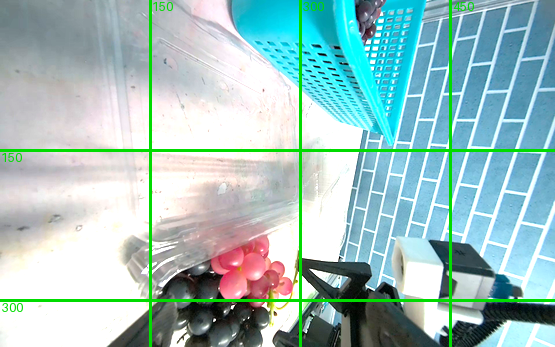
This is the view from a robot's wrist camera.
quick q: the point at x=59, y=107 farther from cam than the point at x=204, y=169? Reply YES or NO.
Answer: NO
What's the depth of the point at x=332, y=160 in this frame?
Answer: About 0.420 m
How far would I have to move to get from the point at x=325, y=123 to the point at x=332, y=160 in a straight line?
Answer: About 0.092 m
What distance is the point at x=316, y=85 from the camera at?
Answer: About 0.210 m
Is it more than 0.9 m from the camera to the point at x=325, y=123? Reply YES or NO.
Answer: NO
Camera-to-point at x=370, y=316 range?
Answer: About 0.087 m
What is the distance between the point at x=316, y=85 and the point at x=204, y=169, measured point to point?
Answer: About 0.146 m
